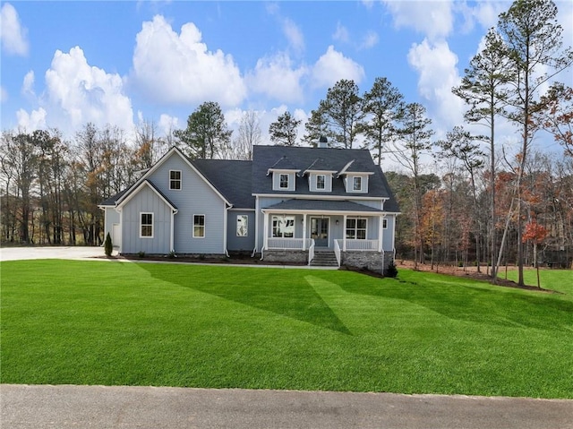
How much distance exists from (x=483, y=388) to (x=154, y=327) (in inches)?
217

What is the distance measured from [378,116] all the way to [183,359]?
1182 inches

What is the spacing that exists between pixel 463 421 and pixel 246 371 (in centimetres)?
279

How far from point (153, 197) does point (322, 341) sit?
15520 millimetres

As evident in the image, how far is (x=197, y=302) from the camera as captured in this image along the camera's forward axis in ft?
26.6

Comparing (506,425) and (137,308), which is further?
(137,308)

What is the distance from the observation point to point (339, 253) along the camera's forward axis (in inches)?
735

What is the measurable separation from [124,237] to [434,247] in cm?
3099

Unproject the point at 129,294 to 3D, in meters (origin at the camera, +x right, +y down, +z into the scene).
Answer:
(-4.18, 2.12, 8.71)

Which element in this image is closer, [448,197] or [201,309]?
[201,309]

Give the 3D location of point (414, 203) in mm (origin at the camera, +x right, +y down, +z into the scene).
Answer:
(11238, -946, 28812)

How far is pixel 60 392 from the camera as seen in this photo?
412cm

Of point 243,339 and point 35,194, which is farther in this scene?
point 35,194

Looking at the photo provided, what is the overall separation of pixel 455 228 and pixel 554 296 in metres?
22.1

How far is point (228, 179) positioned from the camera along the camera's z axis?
22.8 metres

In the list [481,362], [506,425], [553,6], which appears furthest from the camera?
[553,6]

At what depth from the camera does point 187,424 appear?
11.8ft

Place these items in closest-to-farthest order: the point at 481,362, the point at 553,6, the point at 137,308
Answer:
the point at 481,362, the point at 137,308, the point at 553,6

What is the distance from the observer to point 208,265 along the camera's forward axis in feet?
52.5

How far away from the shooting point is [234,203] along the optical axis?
21.0 meters

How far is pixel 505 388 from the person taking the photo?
178 inches

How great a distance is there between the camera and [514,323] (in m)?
7.35

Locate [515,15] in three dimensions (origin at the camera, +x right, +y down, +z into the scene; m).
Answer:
(11.22, -9.75, 16.05)
